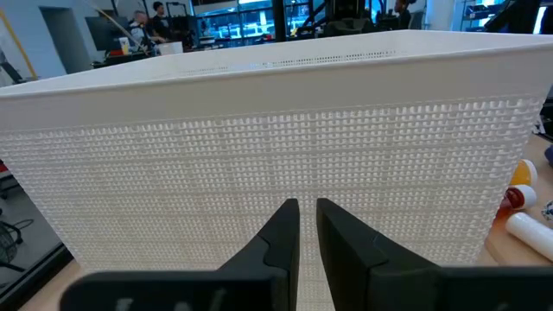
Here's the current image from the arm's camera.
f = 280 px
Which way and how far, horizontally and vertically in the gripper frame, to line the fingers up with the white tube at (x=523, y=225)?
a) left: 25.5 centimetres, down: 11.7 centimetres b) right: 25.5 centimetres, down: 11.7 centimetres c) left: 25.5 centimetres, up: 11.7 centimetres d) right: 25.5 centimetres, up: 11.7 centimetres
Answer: b
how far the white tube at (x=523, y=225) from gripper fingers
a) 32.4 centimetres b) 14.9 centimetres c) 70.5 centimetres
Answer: a
